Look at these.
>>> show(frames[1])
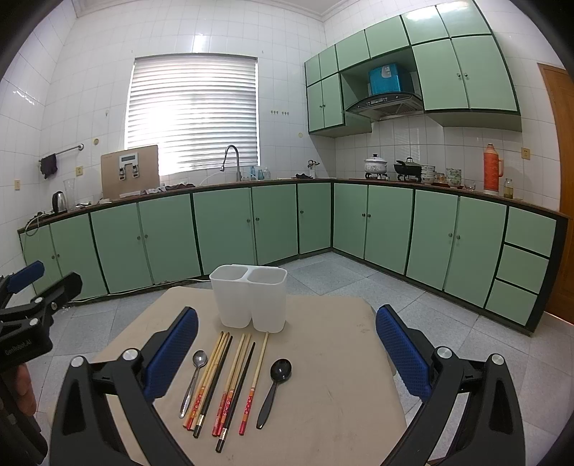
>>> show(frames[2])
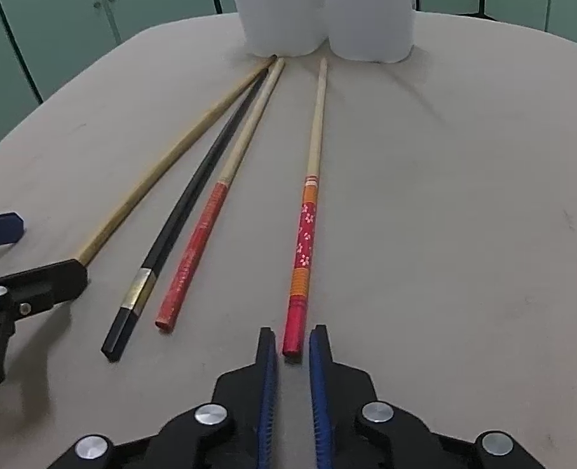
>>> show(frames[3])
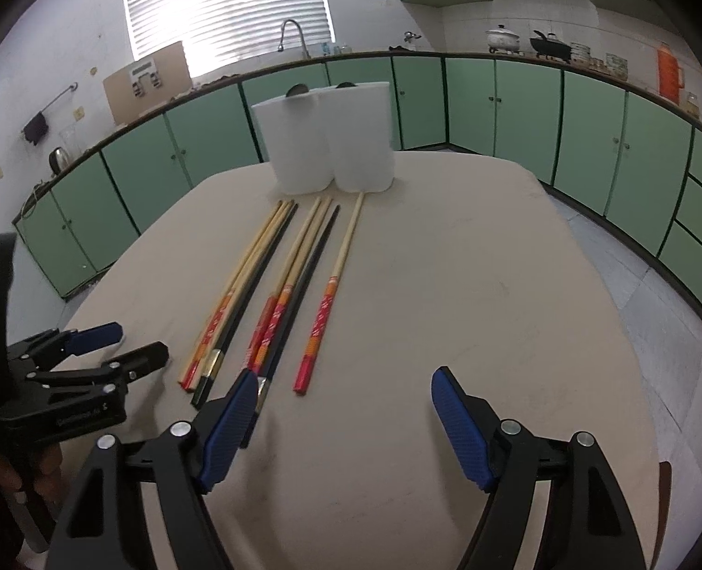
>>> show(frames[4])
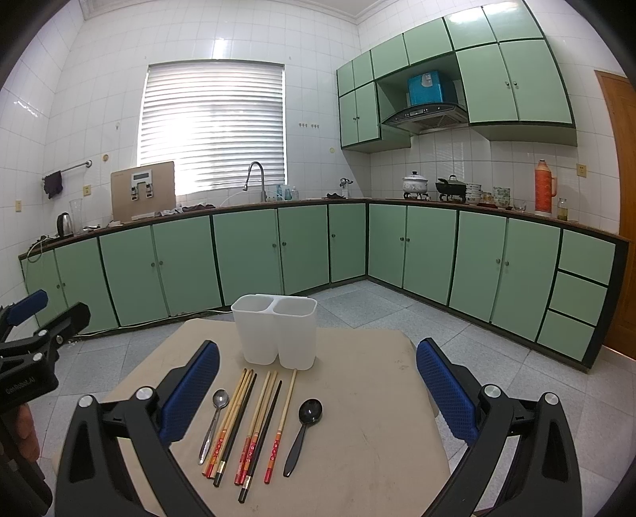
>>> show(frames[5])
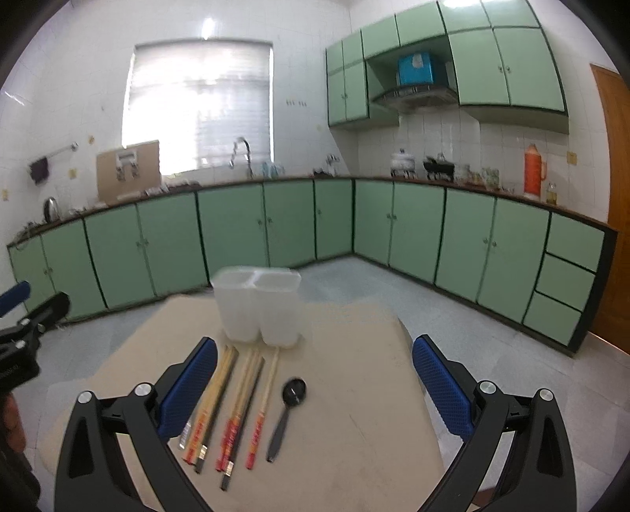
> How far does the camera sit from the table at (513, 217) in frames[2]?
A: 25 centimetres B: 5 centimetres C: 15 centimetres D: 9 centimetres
C
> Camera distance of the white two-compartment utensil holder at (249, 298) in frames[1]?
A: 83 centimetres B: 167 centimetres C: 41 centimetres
C
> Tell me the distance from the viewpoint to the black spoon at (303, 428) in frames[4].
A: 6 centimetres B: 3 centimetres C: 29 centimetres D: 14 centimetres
C
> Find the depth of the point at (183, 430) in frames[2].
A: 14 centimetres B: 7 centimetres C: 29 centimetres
B
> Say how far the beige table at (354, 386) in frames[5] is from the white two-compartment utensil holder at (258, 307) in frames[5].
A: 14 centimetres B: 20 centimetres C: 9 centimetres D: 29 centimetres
B
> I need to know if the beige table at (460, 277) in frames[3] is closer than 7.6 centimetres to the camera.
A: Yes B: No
B
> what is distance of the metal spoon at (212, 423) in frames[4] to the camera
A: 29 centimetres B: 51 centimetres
A
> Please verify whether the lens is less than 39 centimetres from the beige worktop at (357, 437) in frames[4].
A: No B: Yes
B
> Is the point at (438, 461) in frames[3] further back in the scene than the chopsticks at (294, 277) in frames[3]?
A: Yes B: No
B
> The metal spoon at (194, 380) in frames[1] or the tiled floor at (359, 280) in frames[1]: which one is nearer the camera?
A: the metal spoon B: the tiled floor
A
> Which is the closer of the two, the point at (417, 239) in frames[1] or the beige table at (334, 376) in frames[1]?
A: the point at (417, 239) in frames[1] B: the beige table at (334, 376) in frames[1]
B
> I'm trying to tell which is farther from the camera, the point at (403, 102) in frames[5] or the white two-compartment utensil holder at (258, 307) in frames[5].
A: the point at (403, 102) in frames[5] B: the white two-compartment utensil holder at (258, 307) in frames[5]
A
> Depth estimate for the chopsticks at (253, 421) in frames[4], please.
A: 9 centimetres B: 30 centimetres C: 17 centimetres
B
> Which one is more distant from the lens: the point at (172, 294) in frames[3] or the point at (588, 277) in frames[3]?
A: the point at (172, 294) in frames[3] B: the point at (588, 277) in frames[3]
A
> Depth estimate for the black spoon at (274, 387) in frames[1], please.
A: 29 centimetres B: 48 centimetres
A
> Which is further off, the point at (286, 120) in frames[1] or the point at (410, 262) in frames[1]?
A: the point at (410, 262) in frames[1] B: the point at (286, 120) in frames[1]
B
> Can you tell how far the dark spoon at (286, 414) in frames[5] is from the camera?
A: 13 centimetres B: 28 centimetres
B
